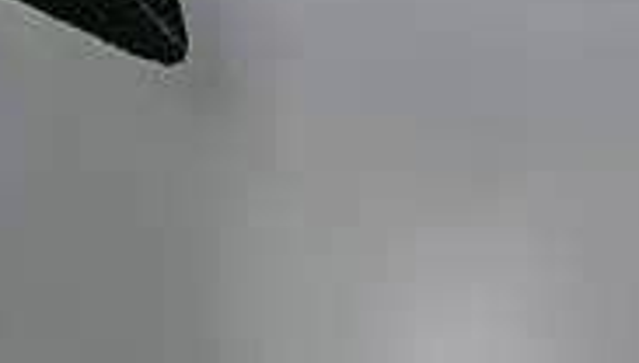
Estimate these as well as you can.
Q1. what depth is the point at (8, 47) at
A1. 307 millimetres

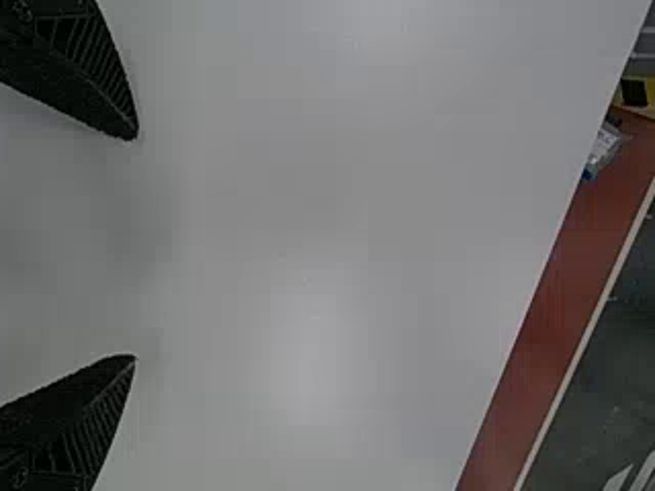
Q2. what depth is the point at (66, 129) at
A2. 224 millimetres

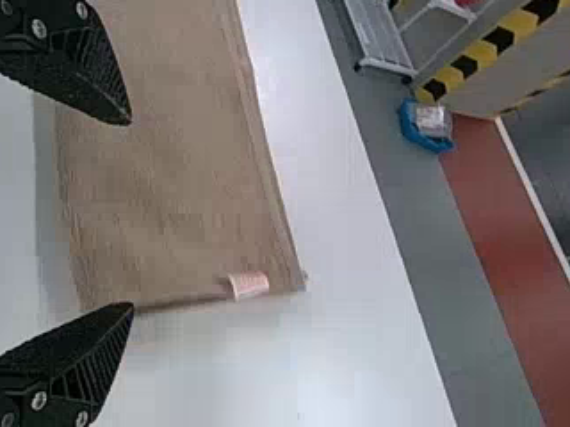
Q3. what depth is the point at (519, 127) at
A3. 2881 millimetres

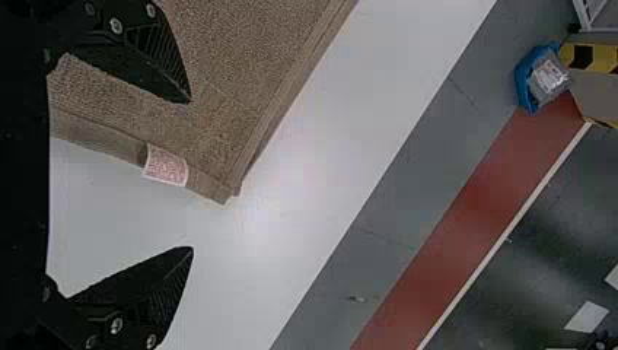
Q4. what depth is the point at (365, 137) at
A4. 299 millimetres

